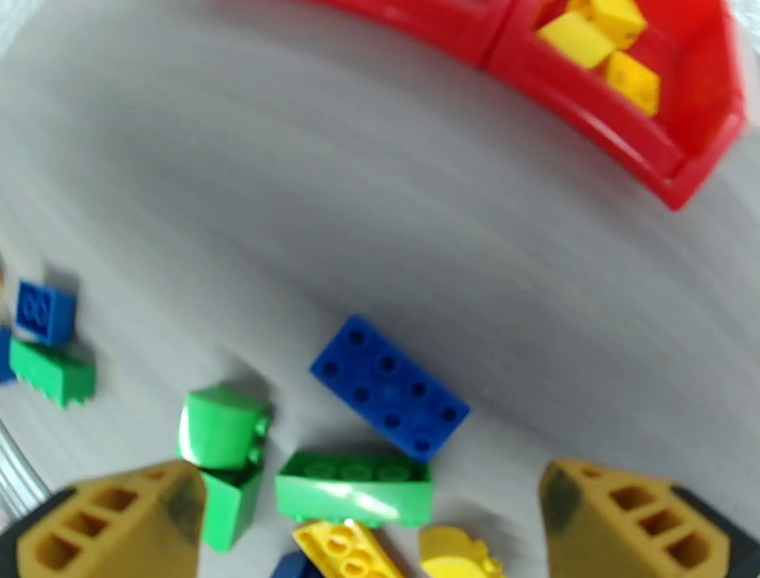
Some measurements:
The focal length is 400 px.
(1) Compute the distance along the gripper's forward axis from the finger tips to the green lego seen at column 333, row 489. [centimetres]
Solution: approx. 3.4 cm
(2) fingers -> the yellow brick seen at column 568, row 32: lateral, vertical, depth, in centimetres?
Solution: right: 9.6 cm, up: 13.4 cm, forward: 13.7 cm
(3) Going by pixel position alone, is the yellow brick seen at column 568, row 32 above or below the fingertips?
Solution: above
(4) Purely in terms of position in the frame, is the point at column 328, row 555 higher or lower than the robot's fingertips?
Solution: lower
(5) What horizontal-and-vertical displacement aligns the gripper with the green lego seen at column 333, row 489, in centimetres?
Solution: left: 2.0 cm, down: 5.1 cm
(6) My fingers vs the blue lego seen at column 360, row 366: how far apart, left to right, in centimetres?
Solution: left: 0.9 cm
